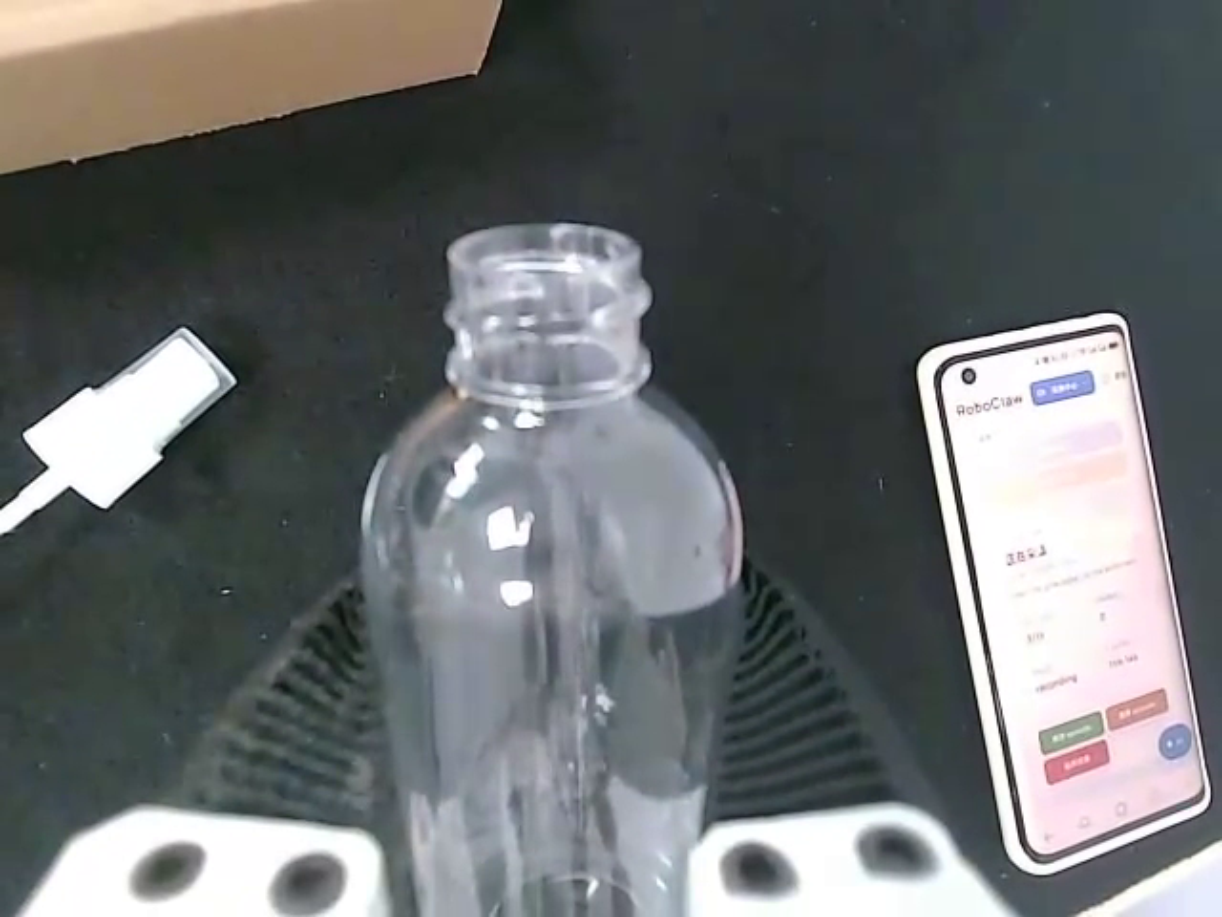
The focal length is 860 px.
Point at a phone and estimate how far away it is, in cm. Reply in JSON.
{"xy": [1033, 409], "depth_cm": 27.0}
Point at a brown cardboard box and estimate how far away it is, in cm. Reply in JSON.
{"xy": [100, 75], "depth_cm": 16.5}
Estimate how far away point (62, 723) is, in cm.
19.9
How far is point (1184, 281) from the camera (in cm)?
28.8
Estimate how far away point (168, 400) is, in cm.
20.7
